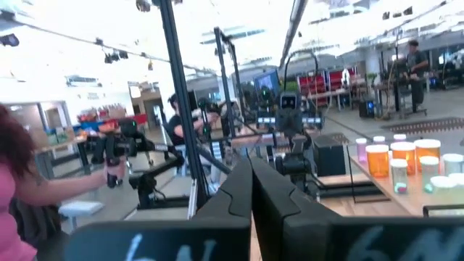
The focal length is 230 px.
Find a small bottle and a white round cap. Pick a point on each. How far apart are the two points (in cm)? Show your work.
Small bottle: pixel (361, 141), depth: about 64.5 cm
White round cap: pixel (428, 159), depth: about 43.0 cm
Gap in the image plane: about 2.4 cm
Depth gap = 64.5 - 43.0 = 21.5 cm
Distance = sqrt(gap in the image plane^2 + depth gap^2) = sqrt(2.4^2 + 21.5^2) = 21.6 cm
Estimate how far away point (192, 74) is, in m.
4.616
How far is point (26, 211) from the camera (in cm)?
124.9
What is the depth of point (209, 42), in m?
4.491
